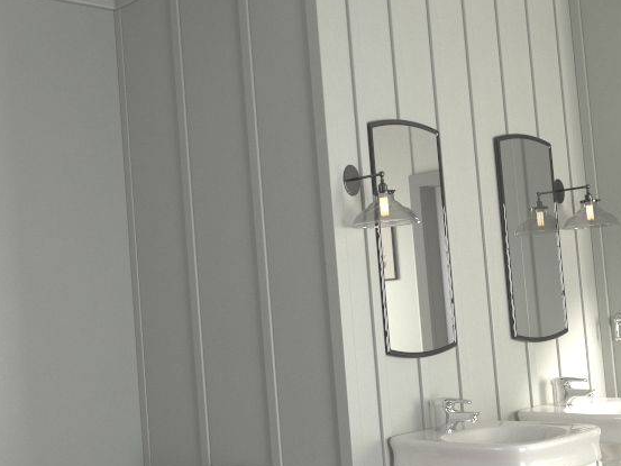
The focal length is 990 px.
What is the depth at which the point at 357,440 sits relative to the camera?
3.42 meters

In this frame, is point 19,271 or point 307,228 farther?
point 19,271

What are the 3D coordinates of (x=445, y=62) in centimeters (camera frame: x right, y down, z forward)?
(53, -68, 405)

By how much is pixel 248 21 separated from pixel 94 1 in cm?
88

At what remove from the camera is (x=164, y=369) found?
4.10 metres

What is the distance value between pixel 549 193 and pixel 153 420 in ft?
6.49

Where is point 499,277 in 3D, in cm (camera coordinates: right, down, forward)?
(76, 18, 416)

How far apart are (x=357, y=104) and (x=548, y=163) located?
126 centimetres

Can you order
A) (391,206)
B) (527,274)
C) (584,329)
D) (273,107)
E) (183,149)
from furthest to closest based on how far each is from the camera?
(584,329), (527,274), (183,149), (273,107), (391,206)

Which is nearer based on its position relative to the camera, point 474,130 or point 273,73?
point 273,73

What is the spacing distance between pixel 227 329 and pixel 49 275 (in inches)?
30.3

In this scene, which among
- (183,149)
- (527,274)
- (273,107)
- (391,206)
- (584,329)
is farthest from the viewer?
(584,329)

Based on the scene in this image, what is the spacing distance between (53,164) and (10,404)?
0.99 meters

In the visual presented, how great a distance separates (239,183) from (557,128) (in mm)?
1629

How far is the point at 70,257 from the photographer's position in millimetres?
4019

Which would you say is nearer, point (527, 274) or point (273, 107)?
point (273, 107)

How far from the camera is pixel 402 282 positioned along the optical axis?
3.67m

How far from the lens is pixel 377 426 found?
3.51 meters

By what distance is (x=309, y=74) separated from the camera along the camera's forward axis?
354cm

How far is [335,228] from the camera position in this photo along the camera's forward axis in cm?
345

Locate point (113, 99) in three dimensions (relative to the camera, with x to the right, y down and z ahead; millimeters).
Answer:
(-855, -584, 4274)

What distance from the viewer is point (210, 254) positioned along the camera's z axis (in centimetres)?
390

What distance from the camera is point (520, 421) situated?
3.77 m
